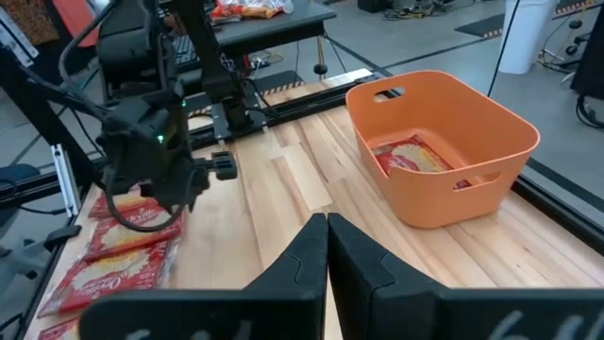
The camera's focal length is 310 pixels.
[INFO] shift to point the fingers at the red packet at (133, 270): left: 10 inches, down: 9 inches
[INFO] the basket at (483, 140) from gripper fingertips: 18 inches
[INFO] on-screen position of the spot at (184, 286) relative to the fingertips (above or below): below
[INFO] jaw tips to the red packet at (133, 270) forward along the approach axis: 11 inches
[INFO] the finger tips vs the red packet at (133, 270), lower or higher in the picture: higher
